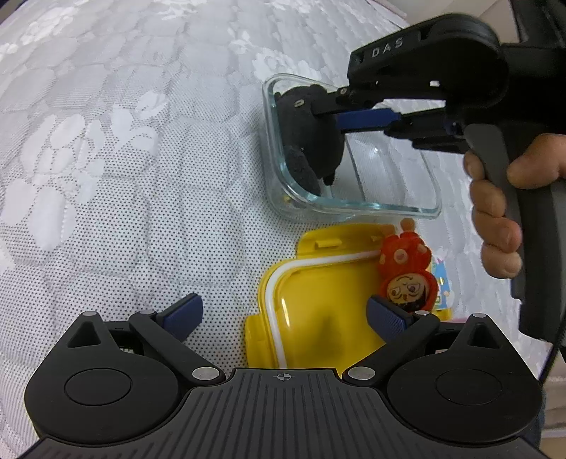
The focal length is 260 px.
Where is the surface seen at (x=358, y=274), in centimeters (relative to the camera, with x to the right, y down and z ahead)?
(6.8, 3.7, 23.0)

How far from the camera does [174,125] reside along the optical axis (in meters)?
0.207

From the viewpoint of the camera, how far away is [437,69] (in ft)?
0.285

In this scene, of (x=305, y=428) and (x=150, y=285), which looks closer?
(x=305, y=428)

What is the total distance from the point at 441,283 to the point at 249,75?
31.7 cm

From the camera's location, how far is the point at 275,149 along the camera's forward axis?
177mm

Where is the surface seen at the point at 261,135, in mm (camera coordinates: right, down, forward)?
(-21, -96, 246)

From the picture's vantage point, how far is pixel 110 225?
0.517 feet

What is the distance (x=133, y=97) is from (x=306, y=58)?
264 mm

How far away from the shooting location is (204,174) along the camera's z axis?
0.204 meters

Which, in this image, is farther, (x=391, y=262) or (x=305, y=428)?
(x=391, y=262)

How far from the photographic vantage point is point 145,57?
0.217 meters

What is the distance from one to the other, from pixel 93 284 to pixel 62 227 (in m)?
0.050

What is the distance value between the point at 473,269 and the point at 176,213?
40.8cm

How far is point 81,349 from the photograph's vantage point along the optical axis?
0.187 ft

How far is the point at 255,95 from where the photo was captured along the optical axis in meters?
0.261

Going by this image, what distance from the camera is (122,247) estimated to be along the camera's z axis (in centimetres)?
15.8

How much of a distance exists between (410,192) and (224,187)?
0.239m

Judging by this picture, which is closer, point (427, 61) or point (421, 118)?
point (427, 61)

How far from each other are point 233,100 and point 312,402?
26.7 cm

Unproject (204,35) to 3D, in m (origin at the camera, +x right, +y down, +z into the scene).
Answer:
(-0.104, -0.263, 0.268)

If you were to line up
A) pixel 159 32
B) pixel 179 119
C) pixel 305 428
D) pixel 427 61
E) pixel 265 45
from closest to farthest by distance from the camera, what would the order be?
pixel 305 428
pixel 427 61
pixel 179 119
pixel 159 32
pixel 265 45

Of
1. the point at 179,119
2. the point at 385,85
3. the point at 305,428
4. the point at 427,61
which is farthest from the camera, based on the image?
the point at 179,119
